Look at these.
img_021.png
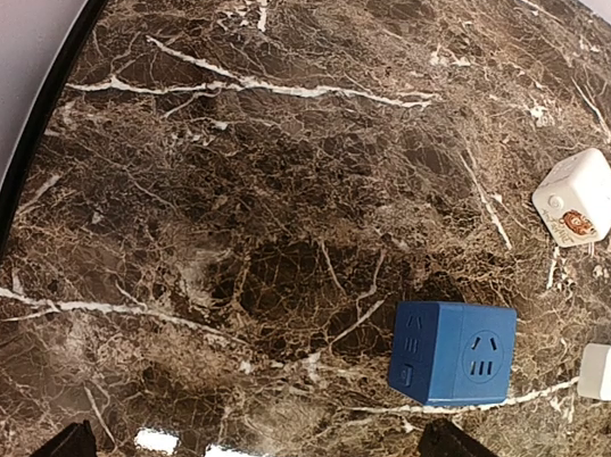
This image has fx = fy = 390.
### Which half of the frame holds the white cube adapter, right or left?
Right

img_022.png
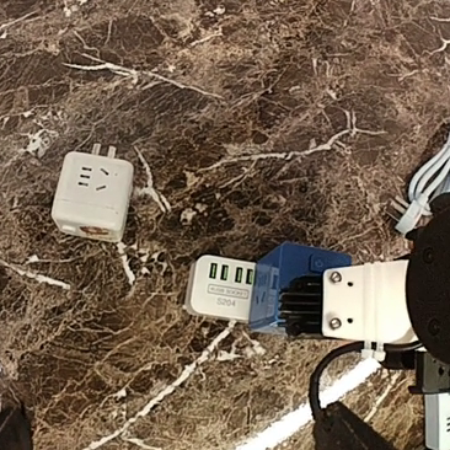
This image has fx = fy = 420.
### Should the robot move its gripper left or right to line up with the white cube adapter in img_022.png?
Left

